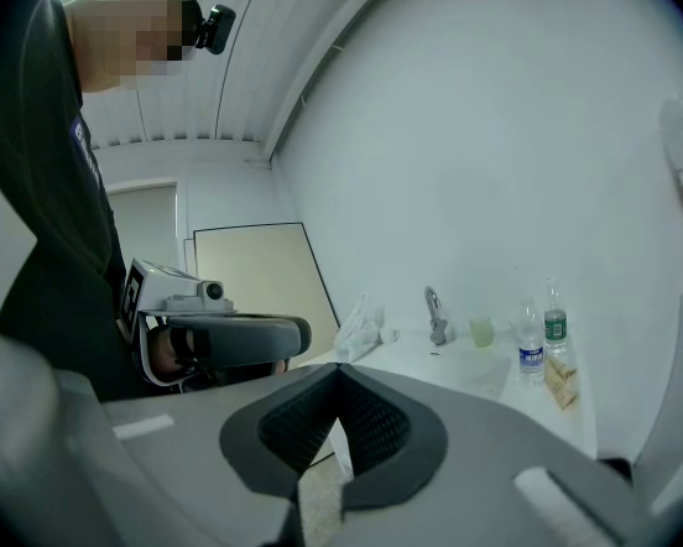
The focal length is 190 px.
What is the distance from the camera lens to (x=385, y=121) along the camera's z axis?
80.5 centimetres

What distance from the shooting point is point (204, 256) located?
1161 millimetres

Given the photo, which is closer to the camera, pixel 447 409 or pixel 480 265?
pixel 447 409

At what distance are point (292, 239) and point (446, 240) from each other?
122.1cm

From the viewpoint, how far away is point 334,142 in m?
1.149

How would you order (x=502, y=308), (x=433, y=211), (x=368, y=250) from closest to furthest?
(x=502, y=308) → (x=433, y=211) → (x=368, y=250)

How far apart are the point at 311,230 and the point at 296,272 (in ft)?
1.270

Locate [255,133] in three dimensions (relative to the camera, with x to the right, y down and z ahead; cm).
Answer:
(-98.7, -160.0, 171.5)

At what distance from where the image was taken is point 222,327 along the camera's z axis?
9.2 cm

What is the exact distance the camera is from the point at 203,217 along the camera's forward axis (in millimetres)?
1455

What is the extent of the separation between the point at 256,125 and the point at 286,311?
78.53 inches

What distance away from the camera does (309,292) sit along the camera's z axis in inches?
57.36

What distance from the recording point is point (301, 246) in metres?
1.576

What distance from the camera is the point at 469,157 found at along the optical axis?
554 mm

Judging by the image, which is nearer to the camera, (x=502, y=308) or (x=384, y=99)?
(x=502, y=308)

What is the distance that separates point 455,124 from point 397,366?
1.071 m

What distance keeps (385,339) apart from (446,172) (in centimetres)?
85.3

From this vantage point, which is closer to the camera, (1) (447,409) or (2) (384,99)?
(1) (447,409)

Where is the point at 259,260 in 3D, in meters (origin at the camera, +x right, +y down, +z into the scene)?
(-0.627, -0.098, 1.351)

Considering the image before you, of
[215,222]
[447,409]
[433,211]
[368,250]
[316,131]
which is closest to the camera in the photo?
[447,409]

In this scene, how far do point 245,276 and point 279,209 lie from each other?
900mm

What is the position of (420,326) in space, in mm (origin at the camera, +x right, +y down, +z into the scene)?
(390, 263, 868)

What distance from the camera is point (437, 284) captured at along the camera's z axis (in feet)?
2.516
